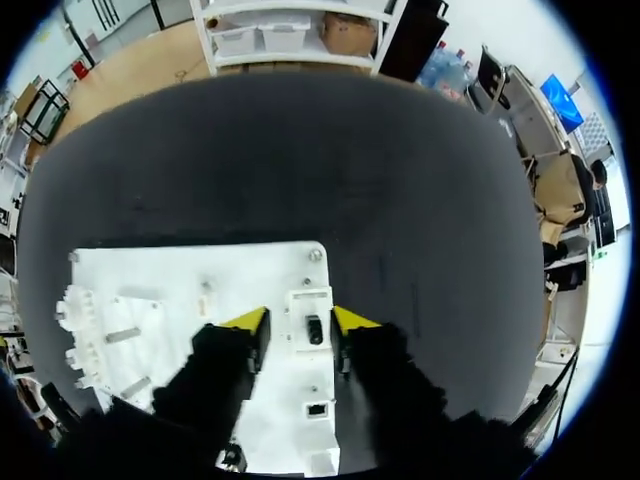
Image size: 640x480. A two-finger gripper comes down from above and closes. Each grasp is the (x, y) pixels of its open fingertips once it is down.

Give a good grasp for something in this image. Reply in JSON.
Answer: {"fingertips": [[191, 297], [226, 299]]}

